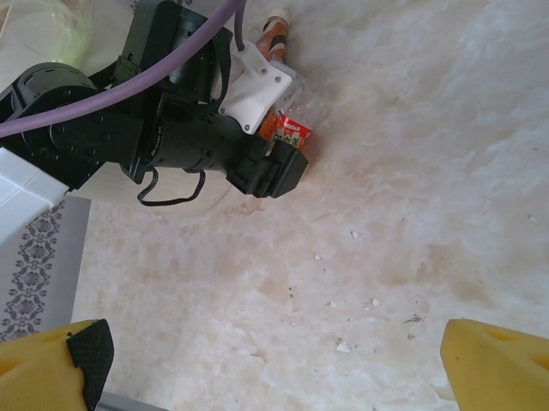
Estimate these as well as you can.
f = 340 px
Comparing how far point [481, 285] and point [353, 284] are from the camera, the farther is point [353, 284].
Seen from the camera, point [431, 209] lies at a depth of 32.0 cm.
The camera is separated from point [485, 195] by 29.4 cm.
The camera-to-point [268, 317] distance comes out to 40.6 cm.
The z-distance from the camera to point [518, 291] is 26.5 cm.
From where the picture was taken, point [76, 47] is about 29.3 cm away.
